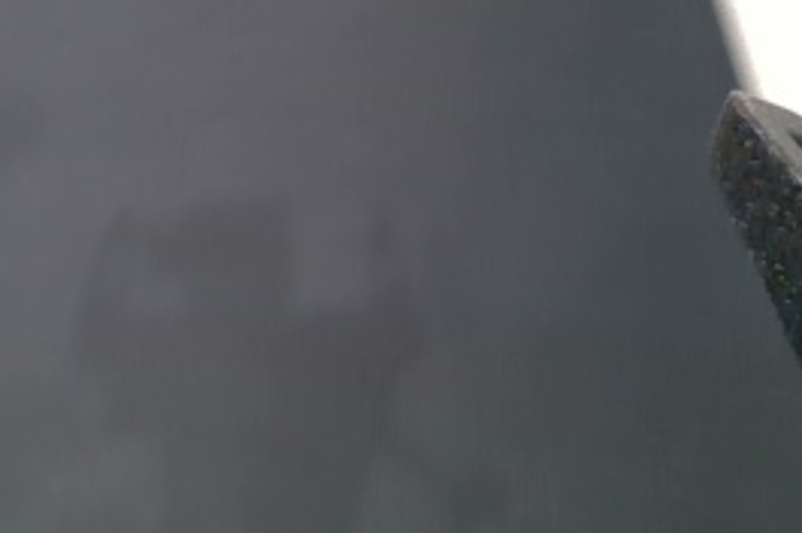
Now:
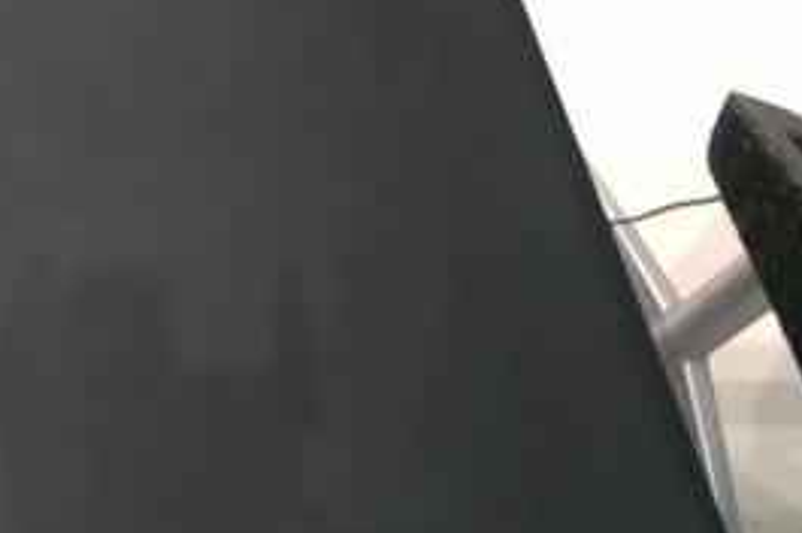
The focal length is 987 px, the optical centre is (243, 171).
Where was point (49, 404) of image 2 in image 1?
[209, 457]
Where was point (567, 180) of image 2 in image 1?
hidden
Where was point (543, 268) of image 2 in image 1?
[744, 369]
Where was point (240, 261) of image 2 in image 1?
[416, 326]
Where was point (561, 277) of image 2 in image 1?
[764, 382]
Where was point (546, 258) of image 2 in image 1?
[749, 359]
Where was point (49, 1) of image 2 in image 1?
[239, 20]
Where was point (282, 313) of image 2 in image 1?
[456, 388]
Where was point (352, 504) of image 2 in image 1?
out of view
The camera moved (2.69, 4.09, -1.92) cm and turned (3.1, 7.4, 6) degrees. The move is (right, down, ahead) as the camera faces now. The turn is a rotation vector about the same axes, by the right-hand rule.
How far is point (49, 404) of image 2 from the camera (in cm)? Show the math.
In image 1: (209, 457)
Lens distortion: small
Corrected for the turn = (209, 457) rotated by (-3.1, -7.4, -6) degrees = (113, 528)
Disparity in y = 528 - 404 = 124 px
Pixels from centre = 528 - 171 = 357 px
Depth = (focal length × move down - pixels from centre × move ahead) / disparity = (987 × 4.09 - 357 × (-1.92)) / 124 = (4036.83 - (-685.44)) / 124 = 4722.27 / 124 = 38.1 cm
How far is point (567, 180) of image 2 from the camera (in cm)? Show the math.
In image 1: hidden, so can't triangulate
Depth ≈ 46.7 cm
